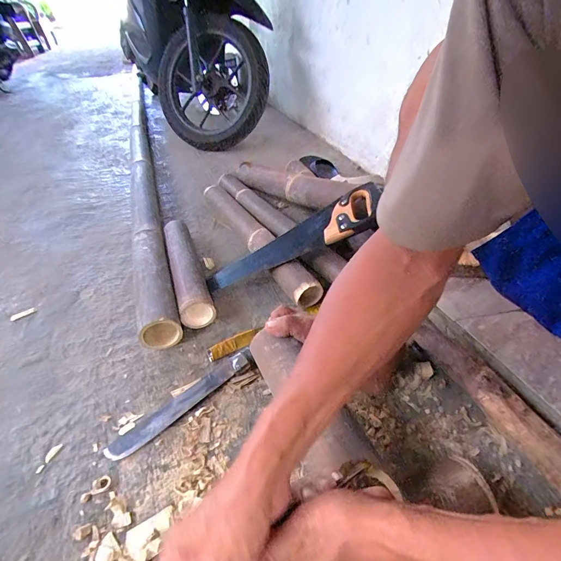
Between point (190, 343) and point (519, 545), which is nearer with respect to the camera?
point (519, 545)

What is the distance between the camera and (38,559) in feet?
1.332

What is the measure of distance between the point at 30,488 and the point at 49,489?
2.8cm

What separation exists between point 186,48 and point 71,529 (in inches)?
59.54

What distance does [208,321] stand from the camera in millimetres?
665

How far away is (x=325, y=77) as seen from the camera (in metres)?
1.267

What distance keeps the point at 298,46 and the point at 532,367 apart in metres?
1.429

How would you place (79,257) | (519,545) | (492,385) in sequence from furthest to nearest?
(79,257), (492,385), (519,545)

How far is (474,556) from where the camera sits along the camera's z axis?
8.45 inches

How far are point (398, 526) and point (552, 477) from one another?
30.1 centimetres

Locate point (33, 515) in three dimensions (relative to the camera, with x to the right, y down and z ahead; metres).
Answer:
(-0.319, 0.303, 0.441)

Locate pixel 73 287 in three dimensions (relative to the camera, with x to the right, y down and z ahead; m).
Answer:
(-0.472, 0.016, 0.780)

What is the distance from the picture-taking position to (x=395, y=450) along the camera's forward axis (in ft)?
1.572

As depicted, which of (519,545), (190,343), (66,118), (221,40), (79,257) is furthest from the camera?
(66,118)

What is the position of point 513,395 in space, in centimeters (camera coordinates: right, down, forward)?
(33.3, 16.4, 48.8)

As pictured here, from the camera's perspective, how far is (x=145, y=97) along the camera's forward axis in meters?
1.931

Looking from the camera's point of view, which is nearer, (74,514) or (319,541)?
(319,541)

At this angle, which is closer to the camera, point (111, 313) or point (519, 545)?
point (519, 545)

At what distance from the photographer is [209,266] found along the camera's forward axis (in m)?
0.812

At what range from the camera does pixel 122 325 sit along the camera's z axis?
69.4cm

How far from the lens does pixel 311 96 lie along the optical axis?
147.7 centimetres

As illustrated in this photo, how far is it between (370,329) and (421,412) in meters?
0.314

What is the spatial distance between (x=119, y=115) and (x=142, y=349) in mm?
1560
